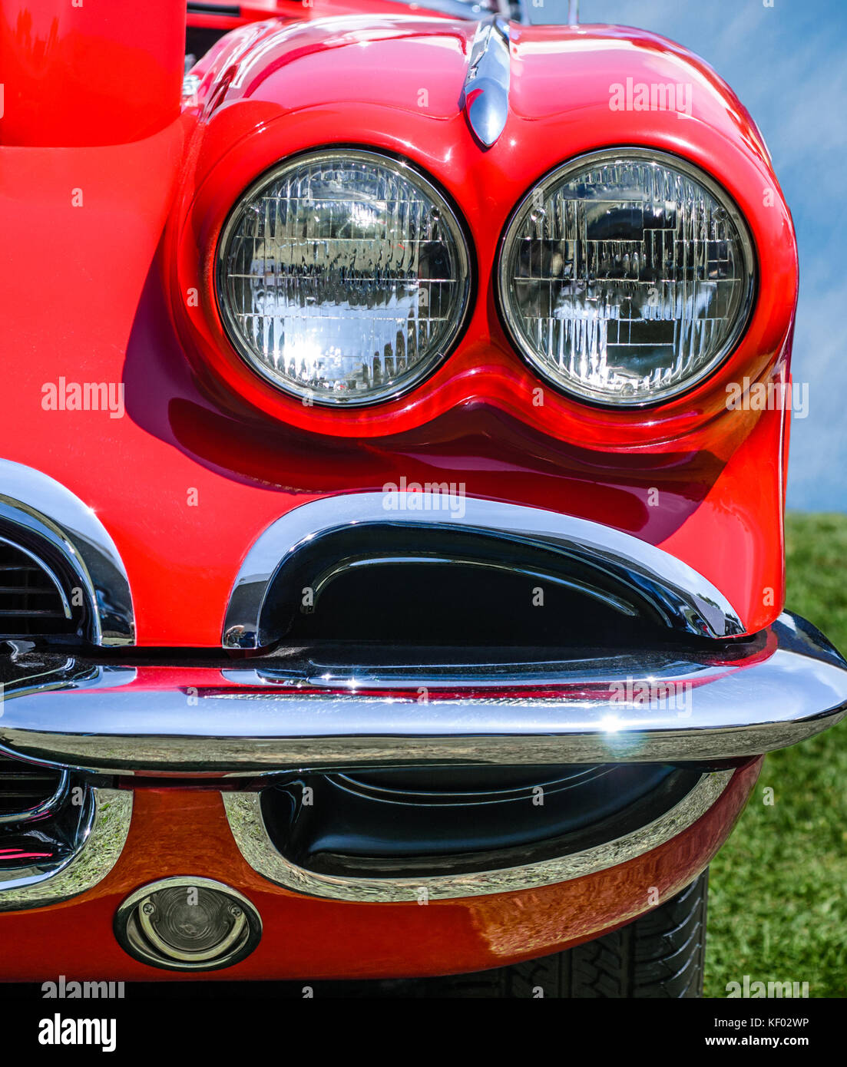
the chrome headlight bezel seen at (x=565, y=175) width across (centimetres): 14
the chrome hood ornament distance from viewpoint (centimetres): 85
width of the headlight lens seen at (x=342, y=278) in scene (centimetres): 14
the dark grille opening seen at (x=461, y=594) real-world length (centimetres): 24
